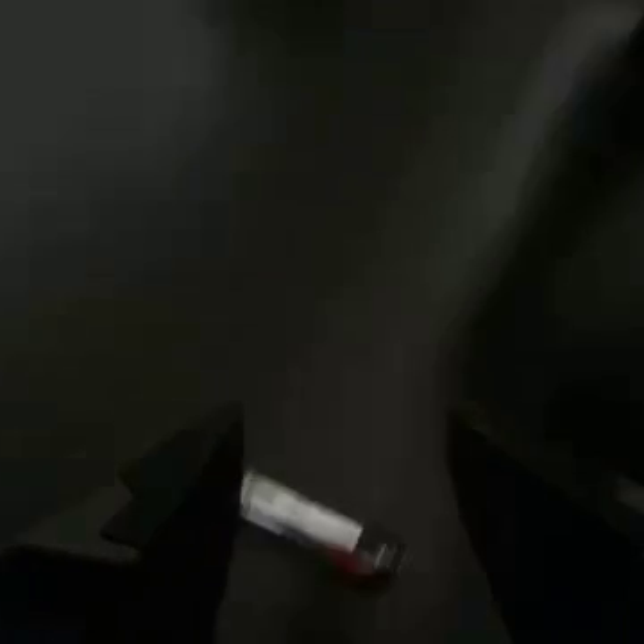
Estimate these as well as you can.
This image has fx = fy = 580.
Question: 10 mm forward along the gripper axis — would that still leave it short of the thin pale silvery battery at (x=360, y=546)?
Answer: yes

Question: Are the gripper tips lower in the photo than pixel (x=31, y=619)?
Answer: no

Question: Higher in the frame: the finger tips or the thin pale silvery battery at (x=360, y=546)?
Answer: the finger tips

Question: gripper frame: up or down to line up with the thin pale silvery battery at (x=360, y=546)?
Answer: down

